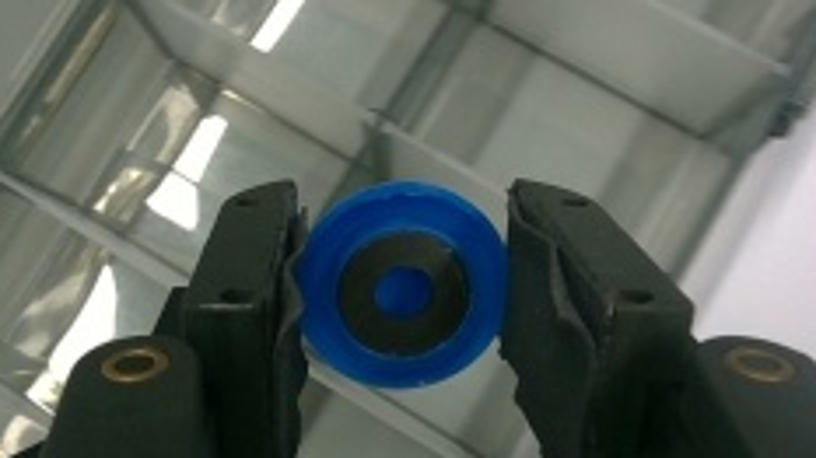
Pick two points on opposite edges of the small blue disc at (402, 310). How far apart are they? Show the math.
Real size ~ 2.6 cm
Endpoints: (402, 183), (402, 386)
Apparent size = 386 - 183 = 203 px
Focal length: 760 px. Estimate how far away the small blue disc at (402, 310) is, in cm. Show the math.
Distance from the camera = focal length * real size / apparent size = 760 * 2.6 / 203 = 9.7 cm
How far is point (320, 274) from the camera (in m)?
0.096
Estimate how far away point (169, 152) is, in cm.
19.5
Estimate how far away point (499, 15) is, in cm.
18.7
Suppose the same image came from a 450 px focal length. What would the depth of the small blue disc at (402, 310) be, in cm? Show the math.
Distance from the camera = focal length * real size / apparent size = 450 * 2.6 / 203 = 5.8 cm
